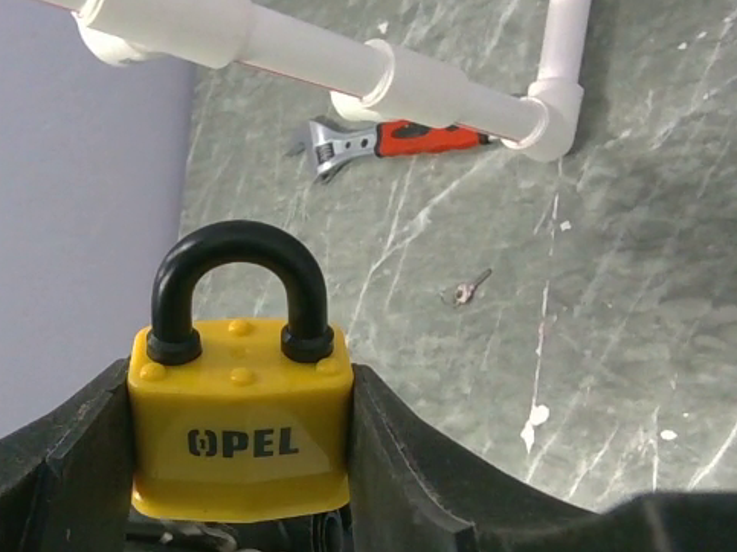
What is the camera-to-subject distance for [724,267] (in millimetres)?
394

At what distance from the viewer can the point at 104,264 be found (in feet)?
2.537

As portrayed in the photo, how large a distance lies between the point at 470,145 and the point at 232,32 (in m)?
0.281

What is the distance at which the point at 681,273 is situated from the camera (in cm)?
40.9

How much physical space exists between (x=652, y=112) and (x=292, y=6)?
0.407 metres

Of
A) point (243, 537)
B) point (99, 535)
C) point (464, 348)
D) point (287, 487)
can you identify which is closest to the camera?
point (99, 535)

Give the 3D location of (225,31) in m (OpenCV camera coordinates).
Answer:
(-0.057, -0.096, 0.257)

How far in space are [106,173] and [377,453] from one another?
76.0cm

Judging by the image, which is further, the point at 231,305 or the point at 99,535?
the point at 231,305

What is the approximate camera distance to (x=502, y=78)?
50.6 cm

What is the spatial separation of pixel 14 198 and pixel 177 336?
68.3 cm

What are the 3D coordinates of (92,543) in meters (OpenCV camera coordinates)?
(-0.042, 0.041, 0.095)

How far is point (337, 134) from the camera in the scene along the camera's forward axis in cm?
60.8

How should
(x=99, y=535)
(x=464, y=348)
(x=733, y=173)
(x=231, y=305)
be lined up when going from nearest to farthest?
(x=99, y=535) → (x=733, y=173) → (x=464, y=348) → (x=231, y=305)

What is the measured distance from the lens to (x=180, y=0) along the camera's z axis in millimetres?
240

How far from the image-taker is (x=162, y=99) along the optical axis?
2.671 feet

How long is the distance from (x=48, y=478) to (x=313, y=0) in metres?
0.666

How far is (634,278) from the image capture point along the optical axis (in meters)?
0.426

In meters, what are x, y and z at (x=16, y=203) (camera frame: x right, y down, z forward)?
(-0.395, -0.082, 0.695)

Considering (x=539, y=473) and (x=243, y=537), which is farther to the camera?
(x=539, y=473)

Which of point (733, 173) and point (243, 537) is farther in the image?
point (733, 173)

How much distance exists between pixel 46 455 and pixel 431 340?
453 mm

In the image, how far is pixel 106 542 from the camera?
0.102m
